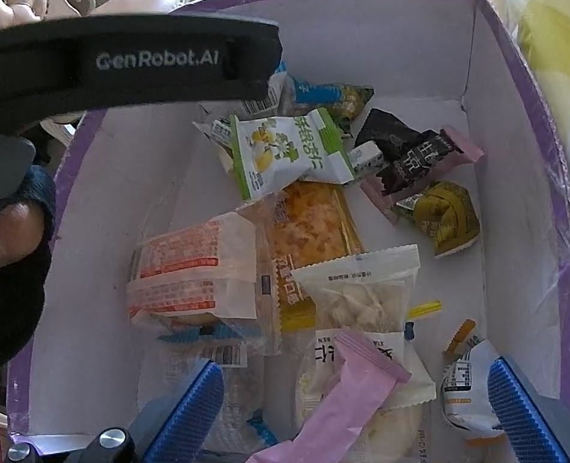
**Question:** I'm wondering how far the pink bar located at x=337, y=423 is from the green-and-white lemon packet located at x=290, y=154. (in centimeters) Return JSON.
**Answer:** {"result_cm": 14.7}

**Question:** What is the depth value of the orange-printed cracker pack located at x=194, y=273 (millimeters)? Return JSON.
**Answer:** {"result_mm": 187}

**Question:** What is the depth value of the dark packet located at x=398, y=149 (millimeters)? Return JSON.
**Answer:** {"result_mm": 252}

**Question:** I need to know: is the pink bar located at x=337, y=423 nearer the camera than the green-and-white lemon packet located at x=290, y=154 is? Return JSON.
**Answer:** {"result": true}

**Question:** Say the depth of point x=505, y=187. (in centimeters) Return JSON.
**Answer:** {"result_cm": 17.8}

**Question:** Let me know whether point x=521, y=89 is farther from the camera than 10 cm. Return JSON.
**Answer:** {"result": true}

